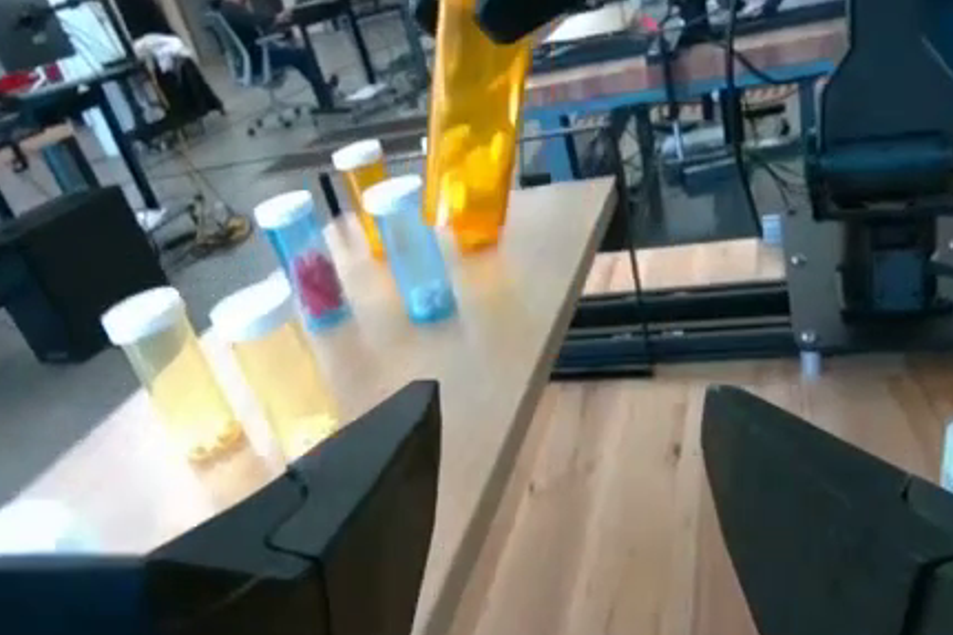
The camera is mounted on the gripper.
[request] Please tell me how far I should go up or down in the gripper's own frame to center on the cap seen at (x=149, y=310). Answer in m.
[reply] The up/down offset of the cap seen at (x=149, y=310) from the tool axis, in gripper coordinates, is 0.035 m down.
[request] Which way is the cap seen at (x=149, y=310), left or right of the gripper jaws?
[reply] The cap seen at (x=149, y=310) lies to the gripper's left.
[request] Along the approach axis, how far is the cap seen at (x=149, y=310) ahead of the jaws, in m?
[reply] Measured along the approach axis, the fingertips are short of the cap seen at (x=149, y=310) by 0.133 m.
